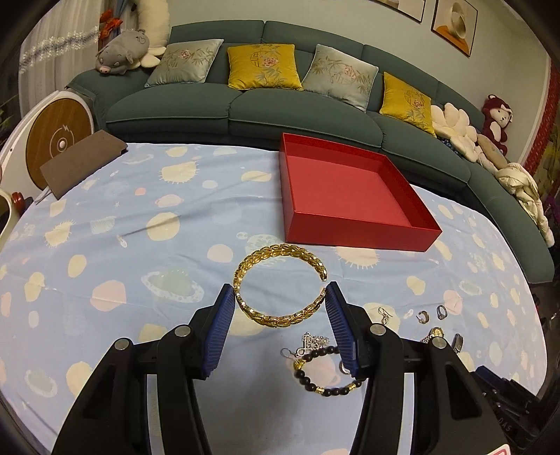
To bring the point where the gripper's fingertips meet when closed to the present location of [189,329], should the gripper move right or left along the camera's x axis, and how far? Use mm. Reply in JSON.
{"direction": "left", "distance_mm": 36}

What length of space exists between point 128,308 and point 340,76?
4.533 ft

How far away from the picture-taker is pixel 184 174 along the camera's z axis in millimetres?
330

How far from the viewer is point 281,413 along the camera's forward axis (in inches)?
5.31

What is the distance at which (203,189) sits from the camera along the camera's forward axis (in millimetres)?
312

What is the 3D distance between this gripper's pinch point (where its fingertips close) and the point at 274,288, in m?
0.09

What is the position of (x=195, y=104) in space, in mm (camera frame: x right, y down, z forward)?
(-377, -580, 779)

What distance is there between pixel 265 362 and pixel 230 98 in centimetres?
100.8

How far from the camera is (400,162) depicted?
0.90m

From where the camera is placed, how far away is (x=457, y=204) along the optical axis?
18.22 inches

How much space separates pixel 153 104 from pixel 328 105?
85.3 cm

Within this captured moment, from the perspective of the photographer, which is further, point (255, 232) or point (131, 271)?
point (255, 232)

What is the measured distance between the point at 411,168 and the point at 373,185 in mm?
720

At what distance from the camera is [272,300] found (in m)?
0.21

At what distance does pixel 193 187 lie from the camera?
12.28 inches

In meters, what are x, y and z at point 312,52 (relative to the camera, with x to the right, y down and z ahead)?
(0.206, -1.208, 1.047)

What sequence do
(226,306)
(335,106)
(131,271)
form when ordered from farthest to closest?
(335,106)
(131,271)
(226,306)

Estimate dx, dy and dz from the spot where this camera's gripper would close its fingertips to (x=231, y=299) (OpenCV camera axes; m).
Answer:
(-0.027, 0.001, -0.016)

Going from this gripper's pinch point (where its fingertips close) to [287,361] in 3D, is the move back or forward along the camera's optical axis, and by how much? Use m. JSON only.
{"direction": "forward", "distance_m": 0.039}

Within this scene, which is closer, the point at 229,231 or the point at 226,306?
the point at 226,306

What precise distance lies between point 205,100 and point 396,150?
2.969 ft

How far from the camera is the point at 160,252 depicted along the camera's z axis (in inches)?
8.80

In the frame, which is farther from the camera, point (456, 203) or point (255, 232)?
point (456, 203)

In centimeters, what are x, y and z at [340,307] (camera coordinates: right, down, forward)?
(2.8, 3.4, 9.8)

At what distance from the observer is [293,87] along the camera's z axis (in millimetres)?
1020

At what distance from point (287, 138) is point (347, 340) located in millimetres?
394

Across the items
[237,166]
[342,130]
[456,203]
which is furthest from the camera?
[342,130]
